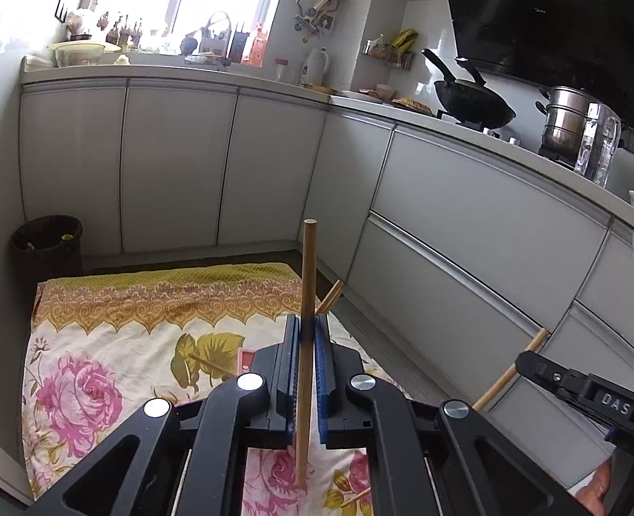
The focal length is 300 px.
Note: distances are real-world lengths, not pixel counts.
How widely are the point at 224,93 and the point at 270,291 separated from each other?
727mm

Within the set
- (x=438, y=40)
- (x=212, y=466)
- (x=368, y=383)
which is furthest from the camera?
(x=438, y=40)

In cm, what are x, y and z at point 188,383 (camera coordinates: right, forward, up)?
(-19.3, 39.6, -19.2)

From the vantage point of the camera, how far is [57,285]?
0.441 meters

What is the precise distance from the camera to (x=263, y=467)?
316mm

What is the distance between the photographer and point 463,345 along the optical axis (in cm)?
78.6

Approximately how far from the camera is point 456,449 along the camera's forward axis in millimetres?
53

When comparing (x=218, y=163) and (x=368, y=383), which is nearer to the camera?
(x=368, y=383)

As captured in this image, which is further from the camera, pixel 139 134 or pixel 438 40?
pixel 438 40

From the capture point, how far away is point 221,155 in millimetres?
1025

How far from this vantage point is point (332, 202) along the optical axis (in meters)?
1.212

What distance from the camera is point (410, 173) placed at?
2.910ft

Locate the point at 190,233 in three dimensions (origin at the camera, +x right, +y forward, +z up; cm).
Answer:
(-50.2, 111.8, 9.7)

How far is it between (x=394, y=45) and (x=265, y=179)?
1037 mm

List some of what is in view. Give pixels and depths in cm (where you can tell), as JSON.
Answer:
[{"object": "wooden chopstick", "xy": [308, 273]}, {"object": "steel pot", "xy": [567, 127]}, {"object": "flowered cloth", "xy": [115, 317], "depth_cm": 44.0}, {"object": "dark waste bin", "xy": [48, 244]}, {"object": "wok", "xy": [474, 103], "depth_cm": 81.8}, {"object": "pink utensil basket", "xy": [245, 359]}]

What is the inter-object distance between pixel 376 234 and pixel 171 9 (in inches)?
61.04

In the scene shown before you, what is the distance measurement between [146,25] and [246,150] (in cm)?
96.3

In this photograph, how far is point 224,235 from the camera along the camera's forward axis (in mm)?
1220
